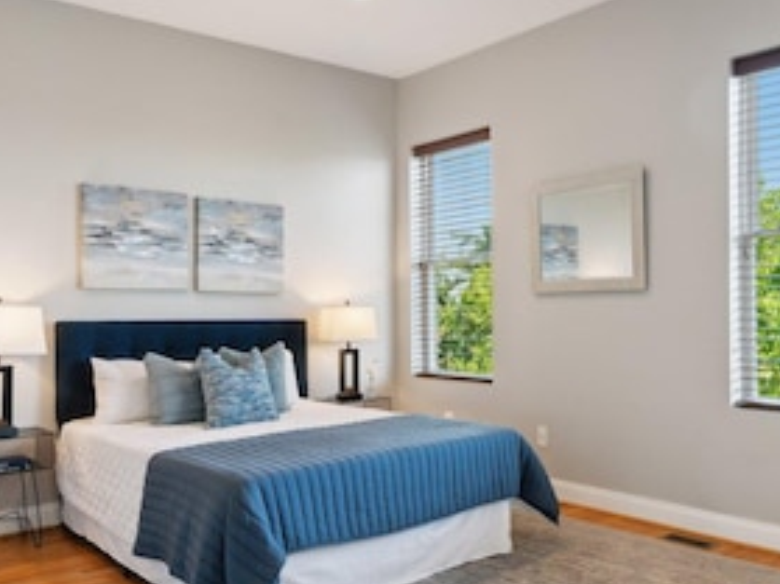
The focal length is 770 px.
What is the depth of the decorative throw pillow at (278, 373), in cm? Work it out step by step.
Edge pixels: (273, 343), (292, 408)
Real size ≈ 38.2 cm
Size in pixels = √((292 − 273)² + (408 − 343)²) = 68 px
Depth = focal length × real size / size in pixels = 770 × 38.2 / 68 = 432.6 cm
